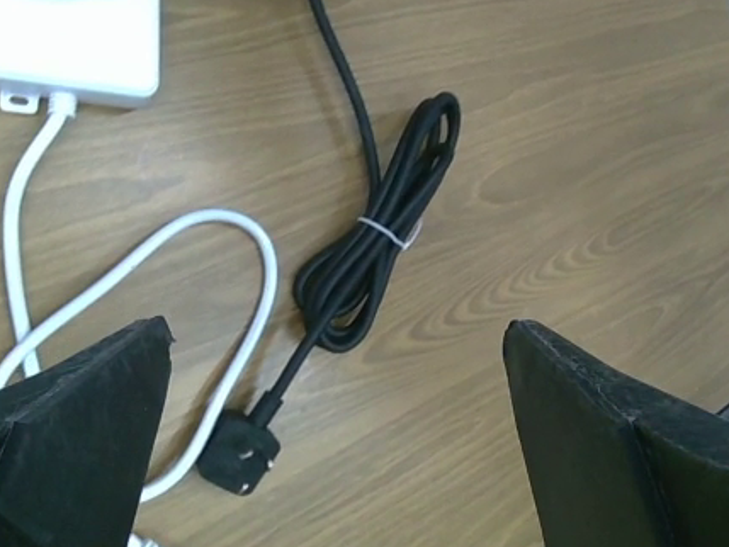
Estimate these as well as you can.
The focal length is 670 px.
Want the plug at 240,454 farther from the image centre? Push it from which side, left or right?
right
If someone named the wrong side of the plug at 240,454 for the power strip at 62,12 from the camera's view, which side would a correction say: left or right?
left
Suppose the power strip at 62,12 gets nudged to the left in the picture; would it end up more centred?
no
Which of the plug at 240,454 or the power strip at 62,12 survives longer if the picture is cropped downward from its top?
the plug
